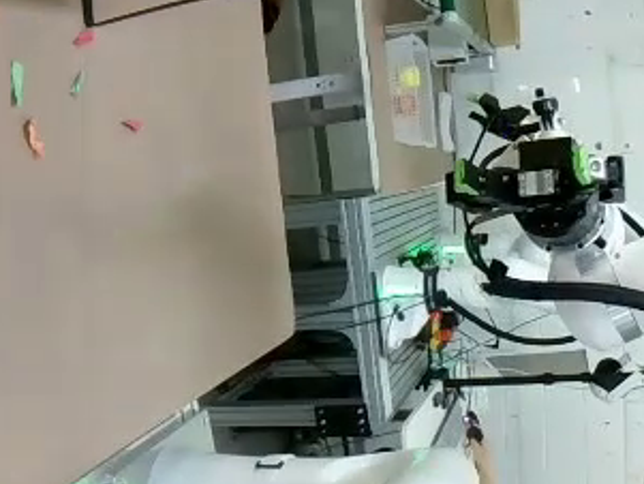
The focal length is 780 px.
what depth is the surface at column 441, row 144 at
Report lengths in feet. Answer in a sentence.
The distance between the lens and the surface at column 441, row 144 is 8.2 feet.
The scraps located at column 18, row 84 — depth in feet? Answer in a sentence.
The photo places the scraps located at column 18, row 84 at a depth of 1.9 feet.
How far away from the viewer does the surface at column 341, row 360 sit in feet? Answer in a sentence.
Judging by eye, the surface at column 341, row 360 is 8.5 feet from the camera.
Guess how far the surface at column 146, row 99 is from the lens. Report lengths in feet. Answer in a sentence.
From where the picture was taken, the surface at column 146, row 99 is about 2.5 feet away.
depth from camera for the surface at column 565, row 418
Report lengths in feet. Answer in a sentence.
Seen from the camera, the surface at column 565, row 418 lies at a depth of 11.6 feet.
Farther one, the surface at column 610, row 450 or the surface at column 544, row 371? Answer in a sentence.
When the surface at column 610, row 450 and the surface at column 544, row 371 are compared by camera distance, the farther is the surface at column 610, row 450.
